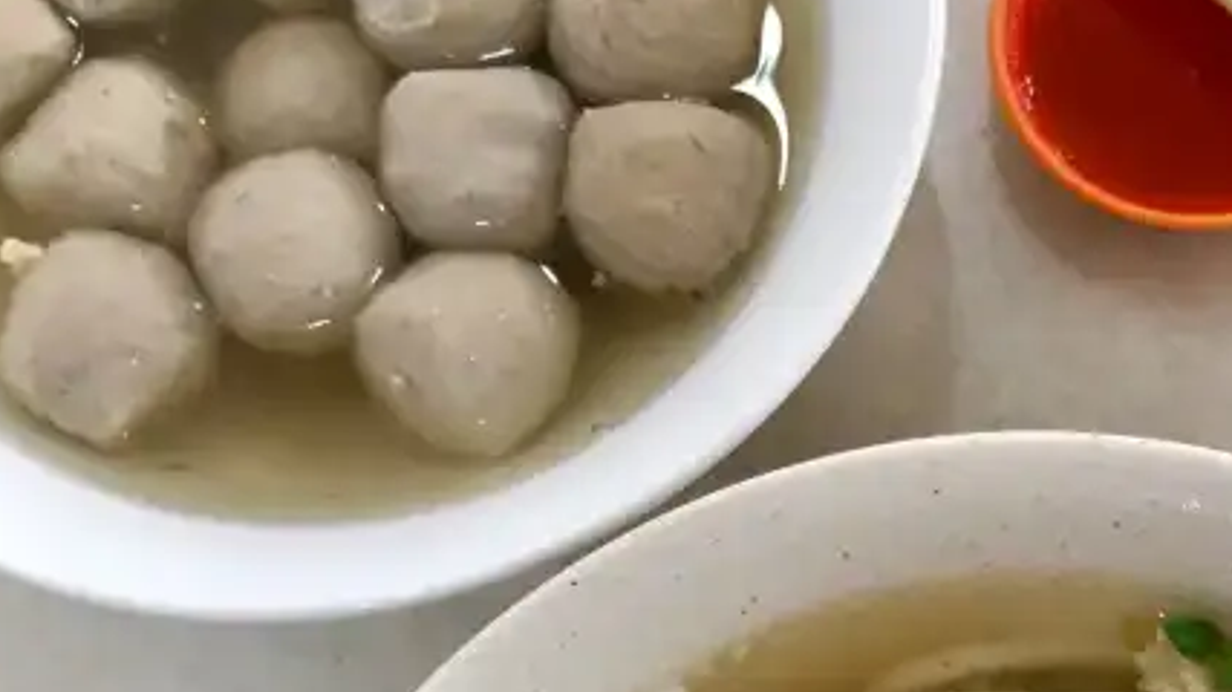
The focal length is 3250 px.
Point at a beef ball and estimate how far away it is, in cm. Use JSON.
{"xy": [468, 350], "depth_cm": 41.6}
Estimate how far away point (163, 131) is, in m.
0.427
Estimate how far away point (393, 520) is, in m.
0.416
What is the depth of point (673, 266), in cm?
42.1
